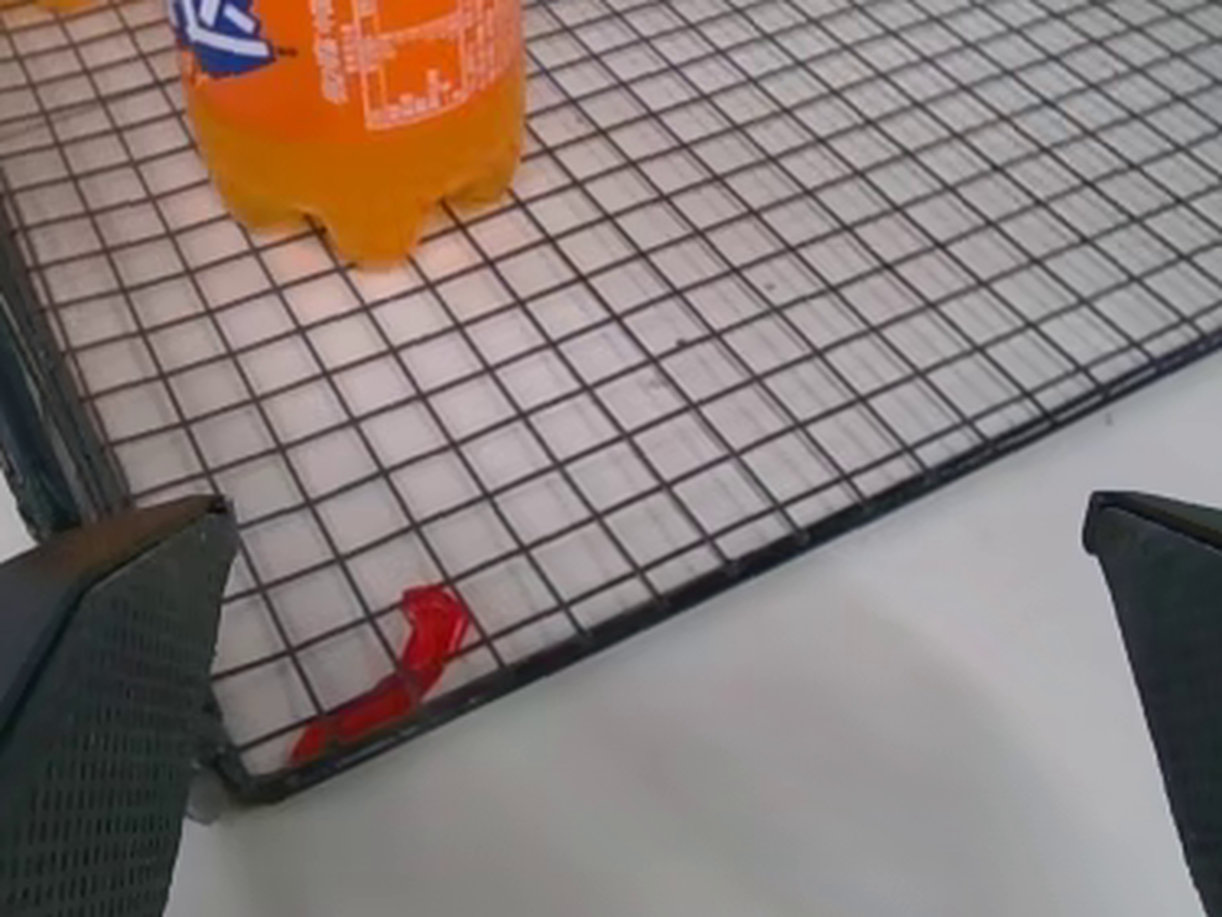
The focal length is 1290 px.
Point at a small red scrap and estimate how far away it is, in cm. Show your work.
Pixel: (433, 612)
Endpoints: (340, 746), (454, 592)
Size in the image = √((454 − 340)² + (746 − 592)²) = 192 px
Real size ≈ 2.8 cm
Depth = focal length × real size / size in the image = 1290 × 2.8 / 192 = 18.8 cm
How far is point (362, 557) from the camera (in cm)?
20.0
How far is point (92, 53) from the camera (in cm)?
28.9
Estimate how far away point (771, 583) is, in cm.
19.4
